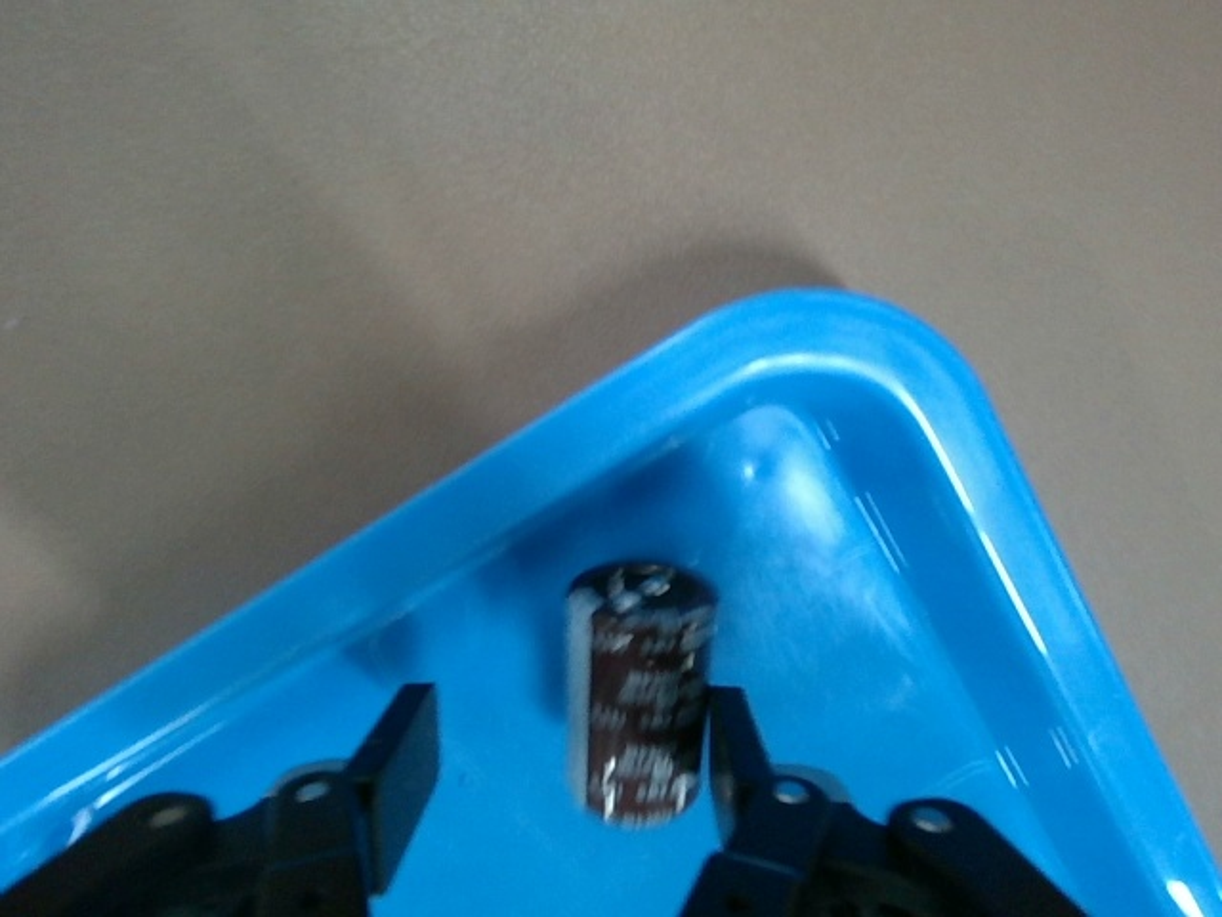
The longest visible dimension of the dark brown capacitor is 5.2cm.
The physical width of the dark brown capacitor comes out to 2.8cm.
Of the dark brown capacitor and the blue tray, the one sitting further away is the dark brown capacitor.
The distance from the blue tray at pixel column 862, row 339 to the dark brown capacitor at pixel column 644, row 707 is 7.6cm.
